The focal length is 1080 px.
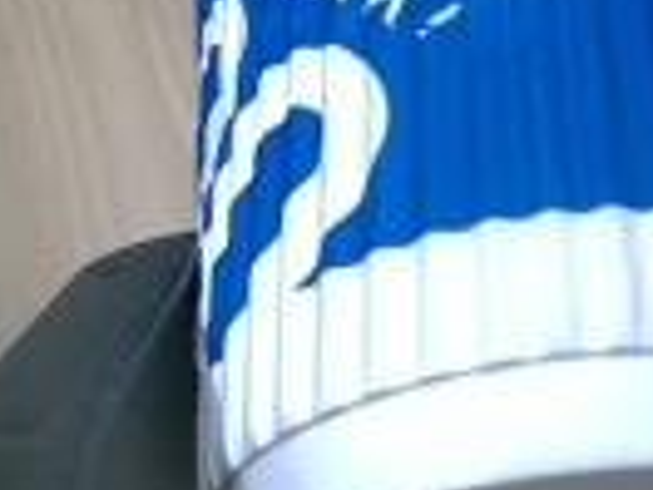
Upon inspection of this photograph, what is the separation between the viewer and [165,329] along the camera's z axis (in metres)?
0.077

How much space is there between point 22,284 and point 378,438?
0.606ft

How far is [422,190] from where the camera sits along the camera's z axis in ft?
0.207

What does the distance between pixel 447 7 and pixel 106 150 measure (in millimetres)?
188

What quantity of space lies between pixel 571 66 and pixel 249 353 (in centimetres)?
2.6

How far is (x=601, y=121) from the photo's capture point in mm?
62

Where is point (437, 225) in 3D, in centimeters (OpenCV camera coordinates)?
(0.7, -0.1, 6.2)

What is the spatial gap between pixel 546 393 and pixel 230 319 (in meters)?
0.022

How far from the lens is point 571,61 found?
2.55 inches

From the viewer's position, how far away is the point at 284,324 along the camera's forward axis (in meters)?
0.065

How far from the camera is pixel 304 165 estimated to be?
0.225ft

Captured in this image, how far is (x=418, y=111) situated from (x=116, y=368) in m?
0.025

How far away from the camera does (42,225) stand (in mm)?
240

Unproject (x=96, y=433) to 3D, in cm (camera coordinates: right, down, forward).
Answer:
(-1.3, 1.1, 6.4)

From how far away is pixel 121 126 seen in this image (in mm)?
251

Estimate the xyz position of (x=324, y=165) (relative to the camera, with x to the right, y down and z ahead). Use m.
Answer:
(0.000, -0.005, 0.068)

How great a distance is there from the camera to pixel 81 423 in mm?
64
